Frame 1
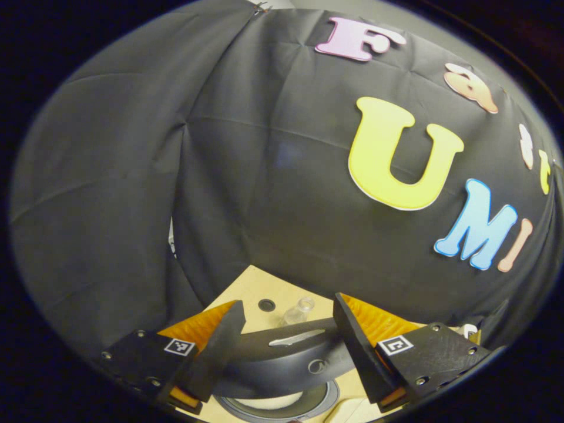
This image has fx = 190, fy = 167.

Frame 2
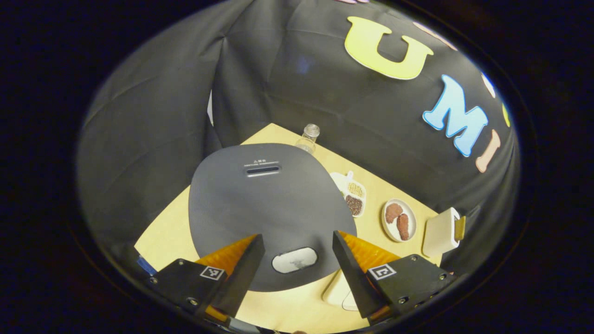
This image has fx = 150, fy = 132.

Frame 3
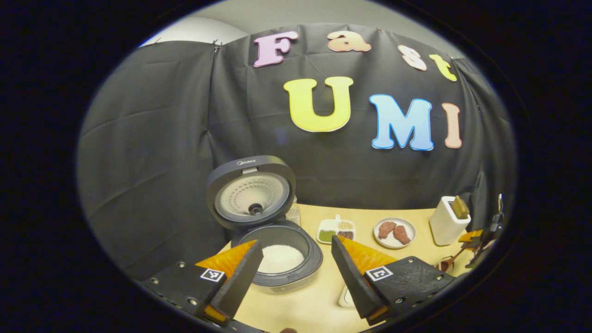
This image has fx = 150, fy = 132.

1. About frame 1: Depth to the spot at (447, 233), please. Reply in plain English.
Around 17.1in.
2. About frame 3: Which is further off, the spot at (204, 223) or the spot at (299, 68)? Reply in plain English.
Looks like the spot at (204, 223).
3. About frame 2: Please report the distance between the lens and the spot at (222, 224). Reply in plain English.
It's roughly 6.7in from the lens.
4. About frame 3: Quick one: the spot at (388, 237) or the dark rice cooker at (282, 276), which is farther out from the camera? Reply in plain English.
It would be the spot at (388, 237).
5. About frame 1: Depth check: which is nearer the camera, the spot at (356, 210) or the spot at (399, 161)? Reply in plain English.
The spot at (399, 161).
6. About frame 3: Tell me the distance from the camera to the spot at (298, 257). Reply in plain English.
I'd say 16.6in.
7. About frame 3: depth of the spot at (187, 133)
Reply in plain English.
Estimated at 26.9in.
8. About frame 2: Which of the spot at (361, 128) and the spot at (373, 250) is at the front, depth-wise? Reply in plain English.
Looks like the spot at (373, 250).
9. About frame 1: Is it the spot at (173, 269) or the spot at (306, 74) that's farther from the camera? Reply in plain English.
The spot at (173, 269) lies farther out.
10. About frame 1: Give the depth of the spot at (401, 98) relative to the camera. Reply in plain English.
It's 14.6in away.
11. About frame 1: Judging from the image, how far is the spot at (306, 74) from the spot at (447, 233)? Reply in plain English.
Straight line: 29.1in.
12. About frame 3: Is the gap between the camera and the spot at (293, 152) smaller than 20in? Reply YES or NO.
NO
